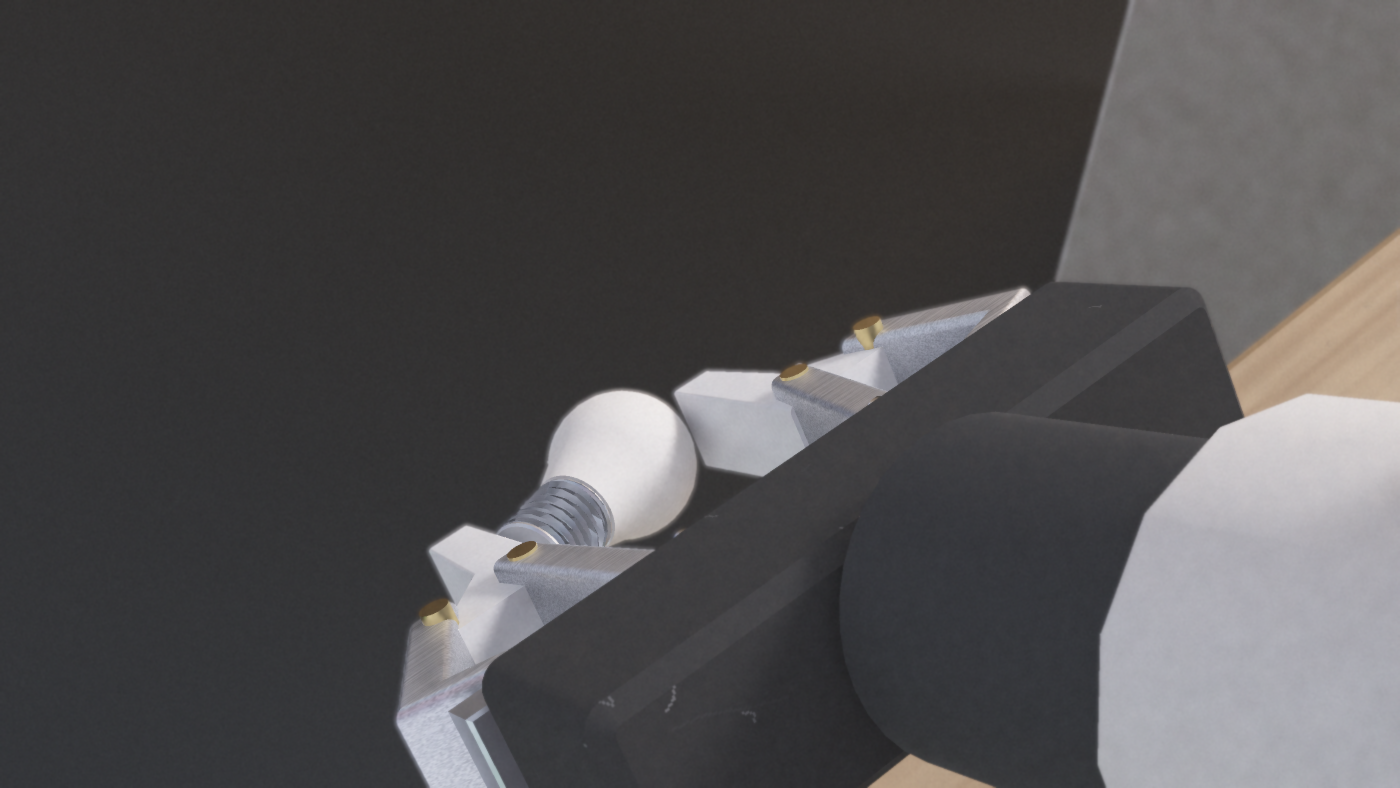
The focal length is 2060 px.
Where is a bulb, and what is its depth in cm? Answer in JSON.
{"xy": [610, 474], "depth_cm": 31.8}
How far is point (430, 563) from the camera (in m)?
1.339
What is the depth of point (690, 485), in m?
0.328
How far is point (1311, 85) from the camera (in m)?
1.056
